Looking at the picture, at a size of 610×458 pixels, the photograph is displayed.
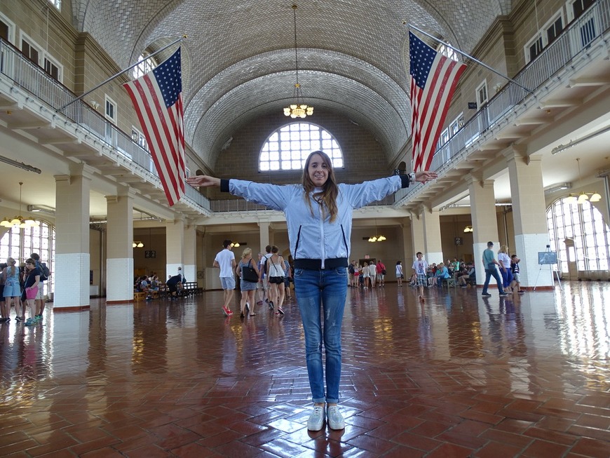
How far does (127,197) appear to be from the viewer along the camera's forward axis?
670 inches

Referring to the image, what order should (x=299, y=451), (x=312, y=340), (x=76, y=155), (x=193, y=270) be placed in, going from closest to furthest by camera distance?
(x=299, y=451), (x=312, y=340), (x=76, y=155), (x=193, y=270)

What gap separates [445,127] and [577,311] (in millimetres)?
15347

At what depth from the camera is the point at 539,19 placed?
12.6 metres

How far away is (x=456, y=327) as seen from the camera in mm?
6047

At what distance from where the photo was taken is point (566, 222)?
2305 centimetres

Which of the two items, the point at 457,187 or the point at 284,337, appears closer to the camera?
the point at 284,337

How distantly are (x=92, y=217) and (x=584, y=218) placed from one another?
27432 millimetres

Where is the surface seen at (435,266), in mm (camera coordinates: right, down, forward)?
(6824, 1950, 21562)

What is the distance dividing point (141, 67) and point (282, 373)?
802 inches

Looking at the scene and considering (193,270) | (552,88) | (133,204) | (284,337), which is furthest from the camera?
(193,270)

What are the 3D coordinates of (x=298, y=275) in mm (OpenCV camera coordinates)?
(-41, 291, 2549)

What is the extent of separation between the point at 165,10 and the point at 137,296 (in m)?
13.1

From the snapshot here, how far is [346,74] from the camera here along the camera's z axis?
86.2 feet

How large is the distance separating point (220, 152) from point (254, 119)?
381 centimetres

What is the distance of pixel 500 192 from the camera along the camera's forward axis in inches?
838

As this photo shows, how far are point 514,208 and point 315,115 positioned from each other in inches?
866

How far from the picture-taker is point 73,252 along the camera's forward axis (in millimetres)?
13453

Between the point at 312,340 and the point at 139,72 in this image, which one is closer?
the point at 312,340

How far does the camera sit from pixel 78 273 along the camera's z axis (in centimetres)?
1342

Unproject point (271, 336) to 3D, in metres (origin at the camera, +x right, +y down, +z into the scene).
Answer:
(-0.48, 1.56, 5.96)

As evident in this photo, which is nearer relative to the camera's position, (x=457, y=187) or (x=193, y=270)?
(x=457, y=187)

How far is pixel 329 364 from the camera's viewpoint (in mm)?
2518
